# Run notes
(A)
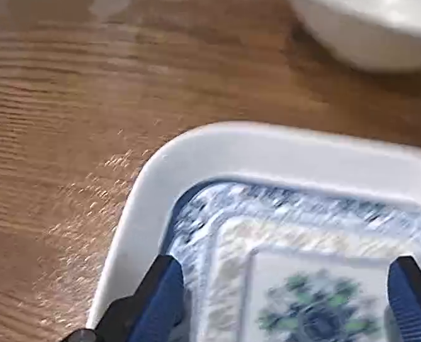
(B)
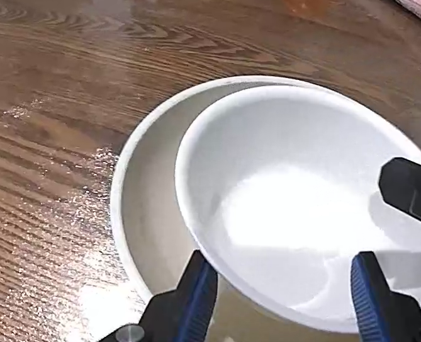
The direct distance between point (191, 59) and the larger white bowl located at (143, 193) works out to 0.154m.
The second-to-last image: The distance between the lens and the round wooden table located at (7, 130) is 0.193m.
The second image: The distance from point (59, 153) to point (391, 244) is 0.182m.
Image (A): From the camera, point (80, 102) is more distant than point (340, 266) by 0.065m.
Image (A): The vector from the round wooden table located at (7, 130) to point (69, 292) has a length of 0.105m.
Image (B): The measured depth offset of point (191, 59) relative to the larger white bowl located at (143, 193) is 0.124m.
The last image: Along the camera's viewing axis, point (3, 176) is 0.200m out.
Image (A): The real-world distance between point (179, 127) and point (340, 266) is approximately 0.102m.
